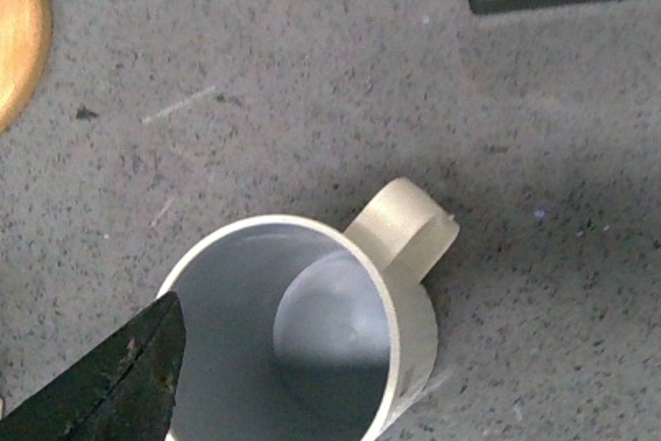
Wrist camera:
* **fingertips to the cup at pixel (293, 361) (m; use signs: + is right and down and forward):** (-0.05, 0.15, 0.13)
